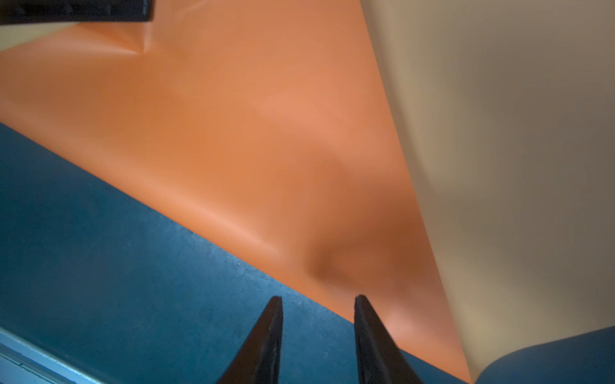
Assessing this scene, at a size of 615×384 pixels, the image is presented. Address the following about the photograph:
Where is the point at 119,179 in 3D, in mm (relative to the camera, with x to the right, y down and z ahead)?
(-114, -4, 128)

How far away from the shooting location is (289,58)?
118 mm

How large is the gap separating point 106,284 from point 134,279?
2.1cm

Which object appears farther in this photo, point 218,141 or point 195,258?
point 195,258

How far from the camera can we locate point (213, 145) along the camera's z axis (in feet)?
0.40

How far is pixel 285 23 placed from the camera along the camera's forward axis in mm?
116

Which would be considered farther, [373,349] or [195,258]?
[195,258]

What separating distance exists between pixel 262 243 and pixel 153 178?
0.07m

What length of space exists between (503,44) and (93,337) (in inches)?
12.82

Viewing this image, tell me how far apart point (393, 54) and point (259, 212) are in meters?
0.11

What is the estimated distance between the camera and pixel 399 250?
0.13 metres

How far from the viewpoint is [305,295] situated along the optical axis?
0.14 metres

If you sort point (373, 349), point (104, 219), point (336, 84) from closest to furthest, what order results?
1. point (373, 349)
2. point (336, 84)
3. point (104, 219)

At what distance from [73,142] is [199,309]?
0.12 metres

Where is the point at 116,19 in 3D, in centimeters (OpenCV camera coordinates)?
(-9.1, -7.3, 10.0)

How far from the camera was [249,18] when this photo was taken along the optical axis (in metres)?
0.12

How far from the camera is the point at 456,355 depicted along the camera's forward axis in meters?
0.14

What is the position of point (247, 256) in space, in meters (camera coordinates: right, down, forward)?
(-0.040, 0.041, 0.137)

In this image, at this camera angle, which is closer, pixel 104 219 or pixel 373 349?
pixel 373 349

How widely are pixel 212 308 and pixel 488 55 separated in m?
0.23

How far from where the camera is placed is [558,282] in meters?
0.14

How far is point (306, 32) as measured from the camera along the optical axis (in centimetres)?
11.7

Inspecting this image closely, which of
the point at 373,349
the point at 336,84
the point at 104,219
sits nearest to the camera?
the point at 373,349
